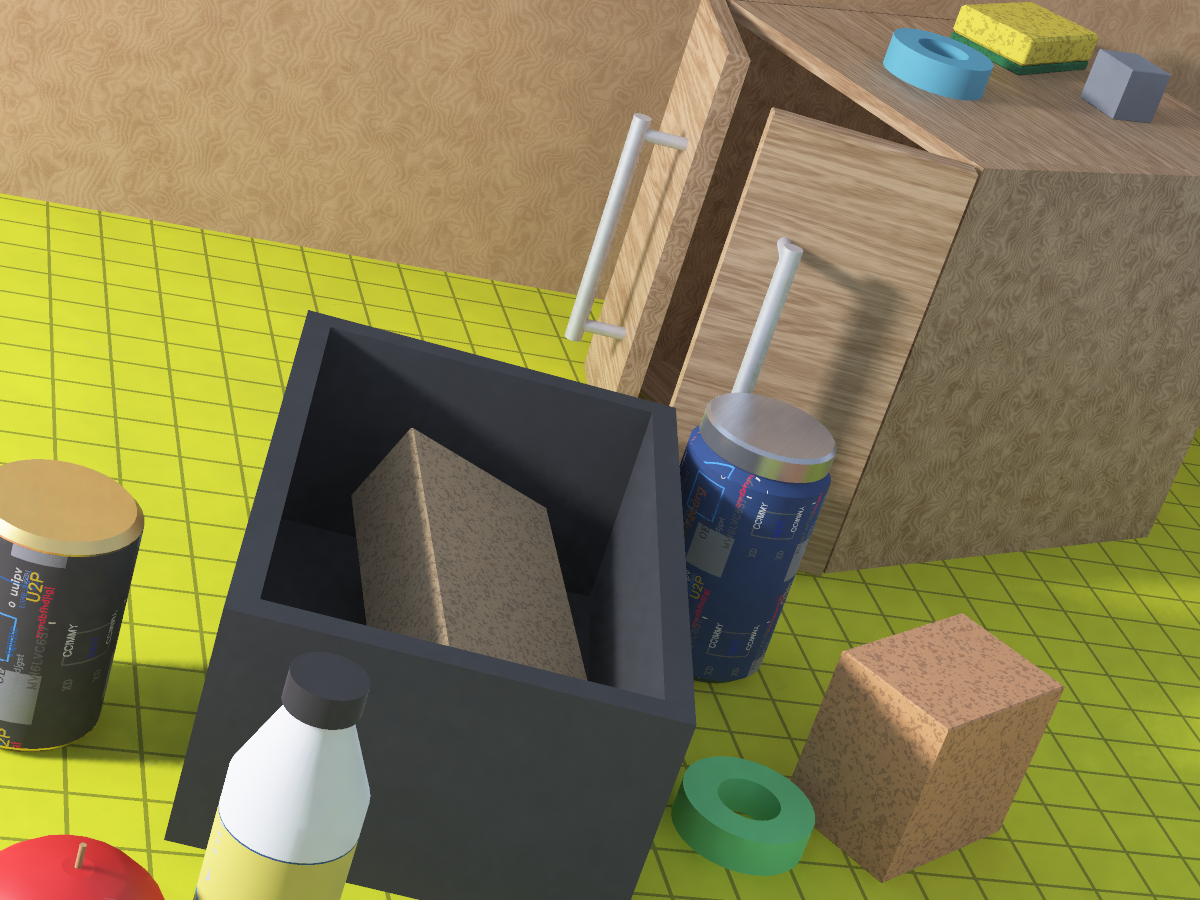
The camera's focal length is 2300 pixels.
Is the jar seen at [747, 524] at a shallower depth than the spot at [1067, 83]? Yes.
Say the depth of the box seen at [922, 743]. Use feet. 3.5 feet.
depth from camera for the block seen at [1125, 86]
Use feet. 4.6 feet.
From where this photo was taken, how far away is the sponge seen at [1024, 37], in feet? 4.7 feet.
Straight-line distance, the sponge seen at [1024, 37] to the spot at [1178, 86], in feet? 0.8 feet.
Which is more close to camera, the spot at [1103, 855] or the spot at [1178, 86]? The spot at [1103, 855].
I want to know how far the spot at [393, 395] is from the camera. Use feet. 3.9 feet.
